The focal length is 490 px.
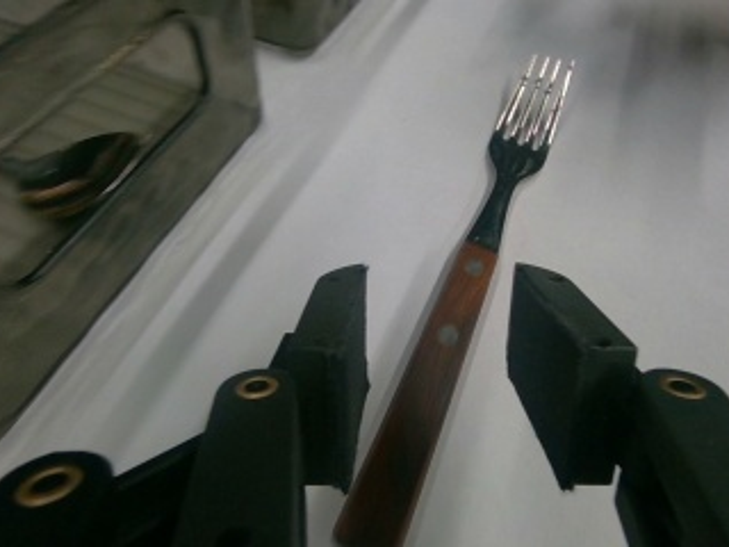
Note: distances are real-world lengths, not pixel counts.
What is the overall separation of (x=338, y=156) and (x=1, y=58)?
4.51 inches

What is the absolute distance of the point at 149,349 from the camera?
0.481 ft

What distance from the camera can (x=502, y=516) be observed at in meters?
0.127

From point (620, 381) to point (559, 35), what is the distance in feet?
0.789

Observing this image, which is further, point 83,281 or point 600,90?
point 600,90

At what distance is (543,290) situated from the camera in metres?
0.086

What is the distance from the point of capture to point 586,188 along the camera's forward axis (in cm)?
19.3

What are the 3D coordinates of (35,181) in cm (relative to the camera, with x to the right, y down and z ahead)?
(-7.2, -2.0, 11.2)

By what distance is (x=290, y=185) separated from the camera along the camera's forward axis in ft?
0.603

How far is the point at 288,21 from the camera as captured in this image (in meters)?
0.210

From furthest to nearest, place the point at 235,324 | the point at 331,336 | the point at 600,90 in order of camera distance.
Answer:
1. the point at 600,90
2. the point at 235,324
3. the point at 331,336

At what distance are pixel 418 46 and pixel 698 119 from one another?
0.137 m

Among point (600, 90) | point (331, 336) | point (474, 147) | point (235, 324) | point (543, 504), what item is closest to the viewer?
point (331, 336)

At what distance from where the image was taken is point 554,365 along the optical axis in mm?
78

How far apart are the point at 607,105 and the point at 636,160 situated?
0.115 ft

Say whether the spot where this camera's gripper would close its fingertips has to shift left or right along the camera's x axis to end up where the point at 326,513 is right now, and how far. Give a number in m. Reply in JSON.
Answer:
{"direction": "left", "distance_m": 0.026}

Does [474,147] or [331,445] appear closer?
[331,445]

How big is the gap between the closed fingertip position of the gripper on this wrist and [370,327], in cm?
4.7

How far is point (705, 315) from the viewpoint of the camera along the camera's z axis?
164mm

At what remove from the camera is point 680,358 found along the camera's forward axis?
6.07 inches

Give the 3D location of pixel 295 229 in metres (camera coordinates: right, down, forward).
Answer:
(-0.024, -0.015, 0.173)

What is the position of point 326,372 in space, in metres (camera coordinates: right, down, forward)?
(-0.005, 0.014, 0.072)

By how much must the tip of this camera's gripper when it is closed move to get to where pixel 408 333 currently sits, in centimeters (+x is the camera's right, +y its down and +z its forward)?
(-0.3, 1.3, 4.2)

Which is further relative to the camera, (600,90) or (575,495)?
(600,90)

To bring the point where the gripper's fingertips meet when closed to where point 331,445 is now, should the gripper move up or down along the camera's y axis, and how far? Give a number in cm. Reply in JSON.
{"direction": "down", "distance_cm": 2.0}

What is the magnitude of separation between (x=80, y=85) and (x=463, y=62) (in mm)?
174
